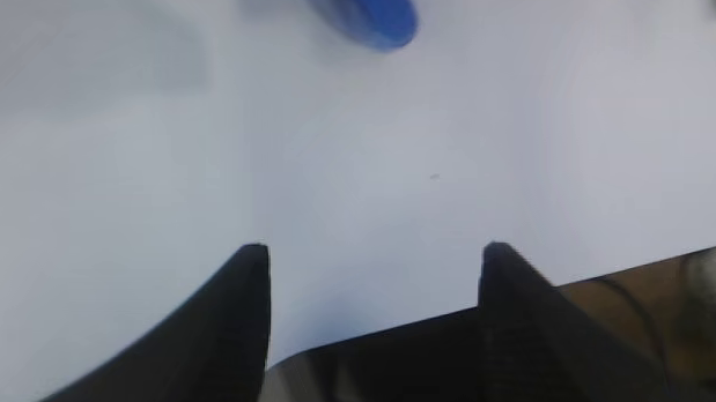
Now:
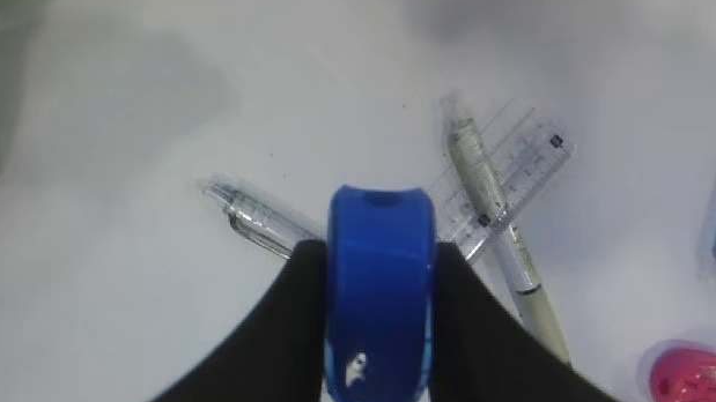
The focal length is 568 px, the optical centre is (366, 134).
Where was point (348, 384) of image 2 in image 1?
moved
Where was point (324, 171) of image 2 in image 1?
out of view
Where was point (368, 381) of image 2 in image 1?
moved
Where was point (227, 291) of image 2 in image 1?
out of view
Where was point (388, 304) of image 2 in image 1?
moved
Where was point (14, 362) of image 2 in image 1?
out of view
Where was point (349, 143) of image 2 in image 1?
out of view
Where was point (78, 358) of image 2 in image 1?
out of view
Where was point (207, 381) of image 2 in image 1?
on the gripper
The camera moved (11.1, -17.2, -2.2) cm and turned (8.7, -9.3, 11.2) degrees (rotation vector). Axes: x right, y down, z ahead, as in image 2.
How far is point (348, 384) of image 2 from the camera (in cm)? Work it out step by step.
In image 1: it moved, so can't triangulate
Depth ≈ 9.5 cm
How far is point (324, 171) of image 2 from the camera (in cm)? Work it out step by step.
In image 1: out of view, so can't triangulate
Depth ≈ 25.7 cm
